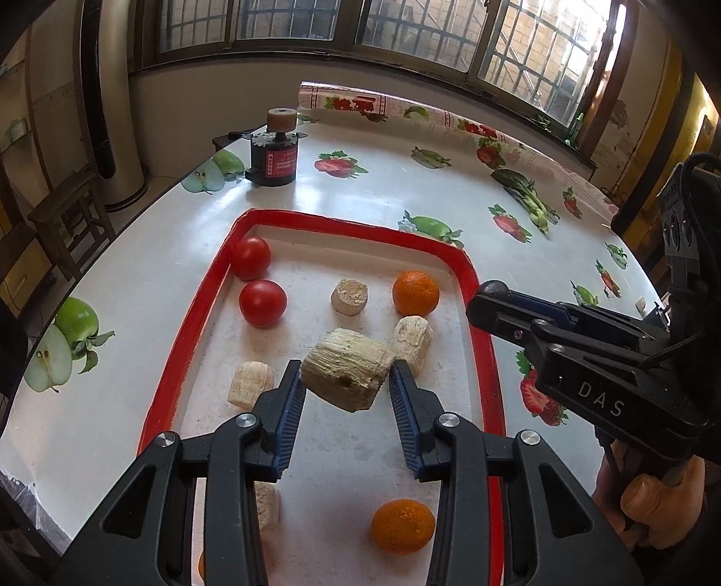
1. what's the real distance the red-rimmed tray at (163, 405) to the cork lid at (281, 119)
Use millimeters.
286
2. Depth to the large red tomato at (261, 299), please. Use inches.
6.9
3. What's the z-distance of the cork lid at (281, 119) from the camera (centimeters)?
25.1
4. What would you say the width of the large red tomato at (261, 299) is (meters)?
0.032
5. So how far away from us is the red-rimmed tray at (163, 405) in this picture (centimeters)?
12.3
